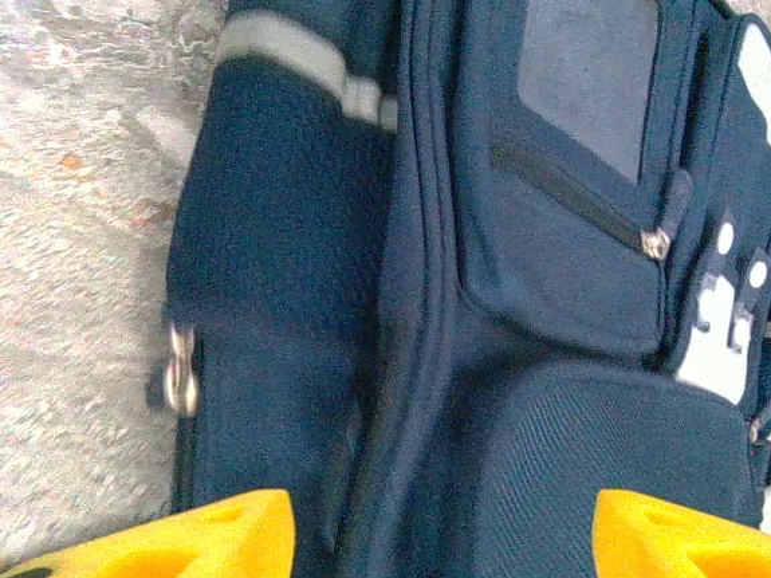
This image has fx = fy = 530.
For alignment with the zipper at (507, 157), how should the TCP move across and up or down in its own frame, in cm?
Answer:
2.0 to the right, then 4.7 up
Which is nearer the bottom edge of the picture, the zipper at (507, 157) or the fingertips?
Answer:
the fingertips
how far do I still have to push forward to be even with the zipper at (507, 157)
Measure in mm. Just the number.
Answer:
103
